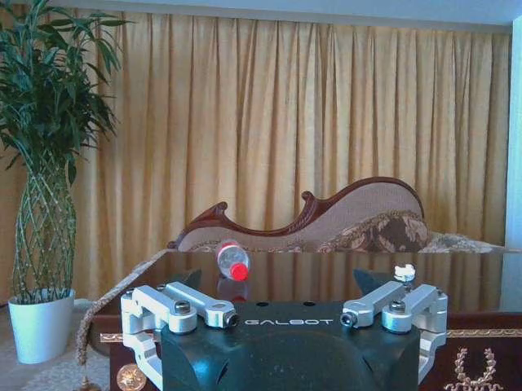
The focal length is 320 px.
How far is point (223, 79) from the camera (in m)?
2.562
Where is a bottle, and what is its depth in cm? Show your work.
Position in the image: (232, 258)
Endpoints: (217, 260), (249, 260)
Size in pixels = 249 - 217 = 32 px
True size: about 6.6 cm
Depth = focal length * true size / size in pixels = 320 * 6.6 / 32 = 66.0 cm
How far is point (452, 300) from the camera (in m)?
0.559
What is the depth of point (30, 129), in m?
1.718
